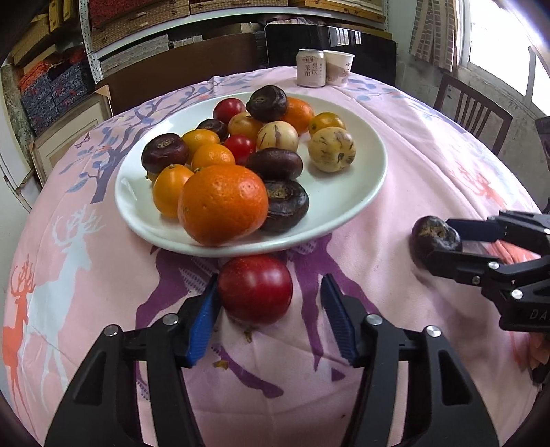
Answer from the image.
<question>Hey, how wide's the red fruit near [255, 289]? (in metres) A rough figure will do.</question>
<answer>Probably around 0.04 metres.</answer>
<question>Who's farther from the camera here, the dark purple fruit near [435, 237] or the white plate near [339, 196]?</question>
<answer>The white plate is farther.</answer>
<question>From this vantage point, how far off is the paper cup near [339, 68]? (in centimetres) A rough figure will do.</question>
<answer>Around 35 centimetres.</answer>
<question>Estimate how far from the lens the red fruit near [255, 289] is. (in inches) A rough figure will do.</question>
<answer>I'd estimate 4 inches.</answer>
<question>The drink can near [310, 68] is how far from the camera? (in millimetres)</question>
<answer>349 millimetres.</answer>
